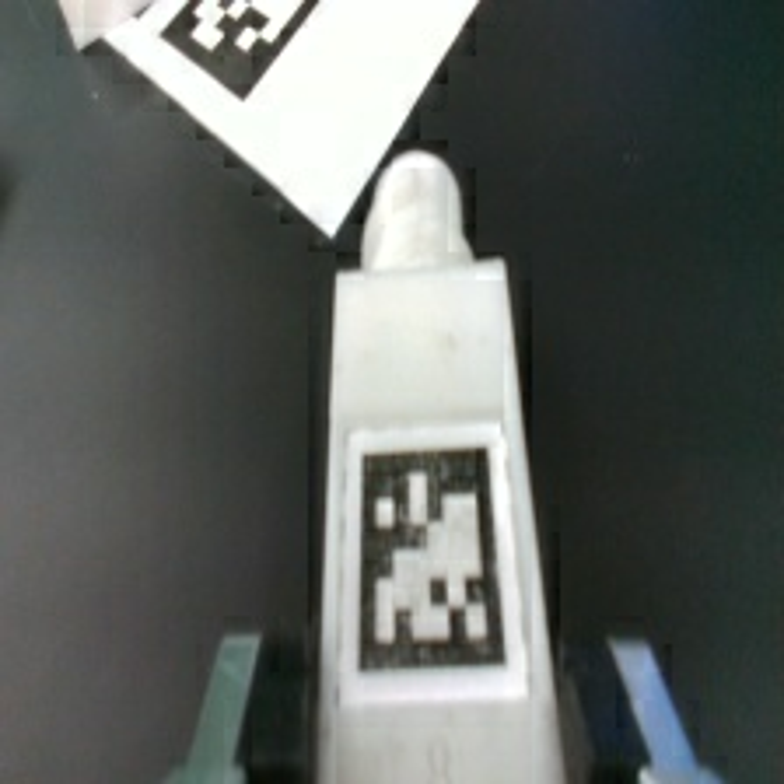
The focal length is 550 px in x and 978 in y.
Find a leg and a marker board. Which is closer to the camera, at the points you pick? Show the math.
Leg: at (428, 421), depth ≈ 7.8 cm
Marker board: at (299, 89), depth ≈ 17.8 cm
Depths: 7.8 < 17.8
Answer: leg
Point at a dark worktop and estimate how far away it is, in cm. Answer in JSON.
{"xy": [106, 421], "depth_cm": 13.7}
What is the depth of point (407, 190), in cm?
10.6
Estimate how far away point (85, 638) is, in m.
0.12
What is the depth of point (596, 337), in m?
0.13
